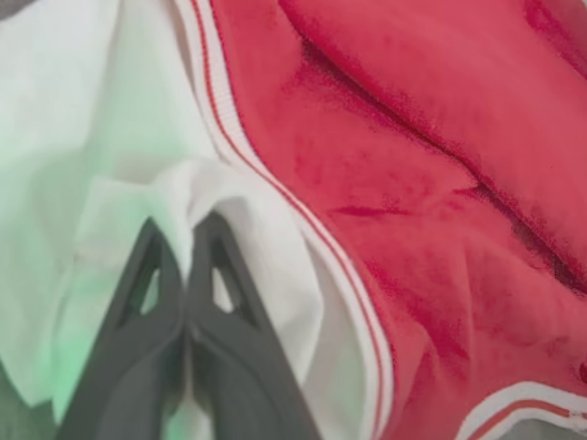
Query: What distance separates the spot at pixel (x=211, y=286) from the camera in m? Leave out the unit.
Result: 0.084
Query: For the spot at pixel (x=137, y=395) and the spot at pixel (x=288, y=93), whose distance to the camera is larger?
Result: spot at pixel (x=288, y=93)
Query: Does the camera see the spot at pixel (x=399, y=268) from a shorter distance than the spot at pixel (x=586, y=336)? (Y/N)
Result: Y
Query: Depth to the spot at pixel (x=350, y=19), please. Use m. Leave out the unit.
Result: 0.185
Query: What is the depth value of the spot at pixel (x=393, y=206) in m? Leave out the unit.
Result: 0.199
